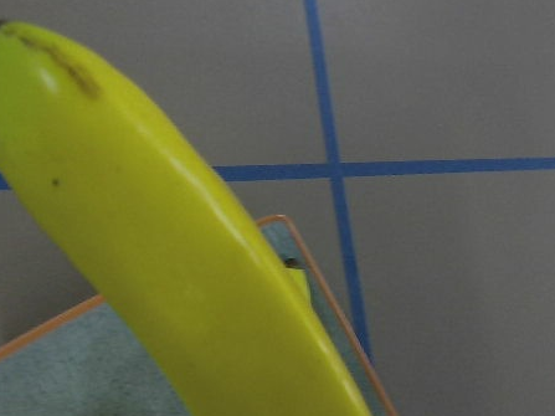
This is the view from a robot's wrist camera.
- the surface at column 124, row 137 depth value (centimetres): 11.3
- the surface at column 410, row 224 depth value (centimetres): 43.9
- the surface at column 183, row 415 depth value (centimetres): 29.4
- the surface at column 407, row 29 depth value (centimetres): 47.2
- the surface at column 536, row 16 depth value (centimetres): 54.0
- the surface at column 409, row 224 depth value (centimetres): 43.9
